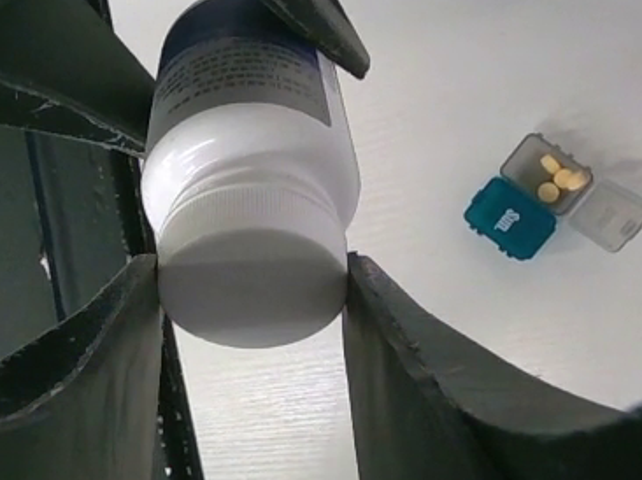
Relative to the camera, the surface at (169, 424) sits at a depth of 17 inches.
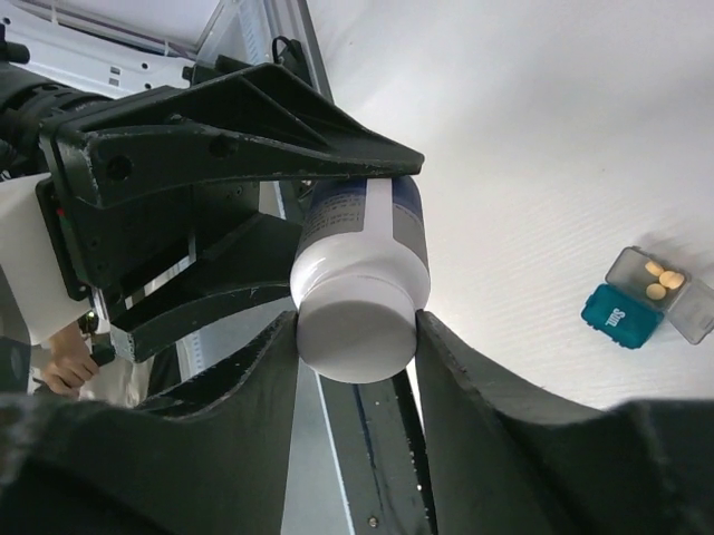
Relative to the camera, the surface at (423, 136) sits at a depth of 16 inches.
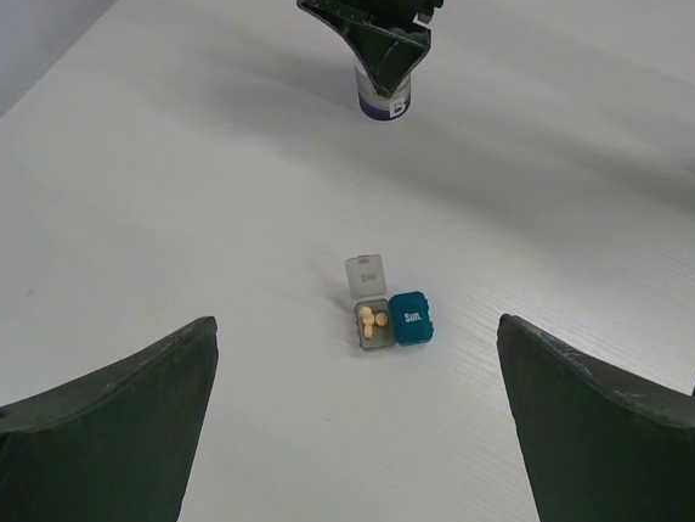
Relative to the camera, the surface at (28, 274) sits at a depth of 17 inches.
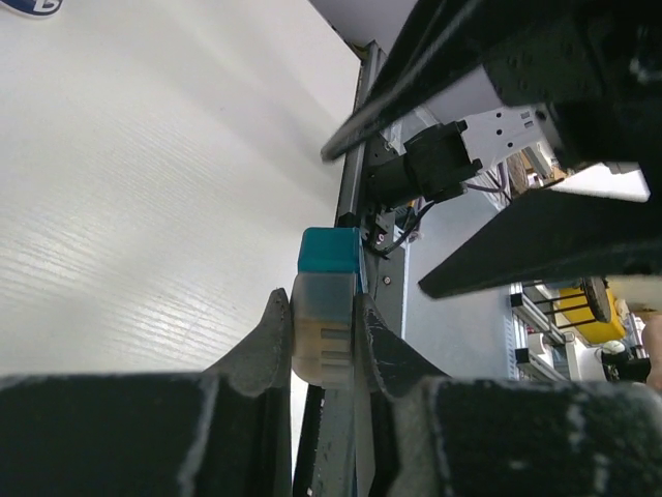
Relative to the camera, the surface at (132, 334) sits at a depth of 11 inches.
